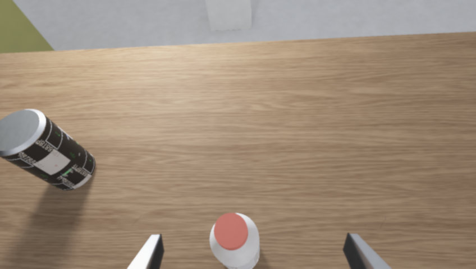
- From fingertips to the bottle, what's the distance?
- Distance from the fingertips to the bottle: 4.6 inches.
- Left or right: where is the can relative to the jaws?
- With the gripper as reference, the can sits to the left.
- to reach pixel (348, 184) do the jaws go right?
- Yes.
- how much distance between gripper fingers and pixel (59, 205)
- Measured from the fingertips, pixel (59, 205) is 15.1 inches away.
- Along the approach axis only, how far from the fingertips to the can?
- Looking down the gripper's axis, the fingertips are behind the can by 7.7 inches.
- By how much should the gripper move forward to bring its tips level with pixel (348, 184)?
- Ignoring sideways offset, pixel (348, 184) is ahead of the fingertips along the tool axis by 8.3 inches.
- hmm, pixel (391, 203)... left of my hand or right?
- The lateral correction needed for pixel (391, 203) is to the right.
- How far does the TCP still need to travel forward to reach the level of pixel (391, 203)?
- Along where the gripper points, the separation between its tips and pixel (391, 203) is 7.2 inches.
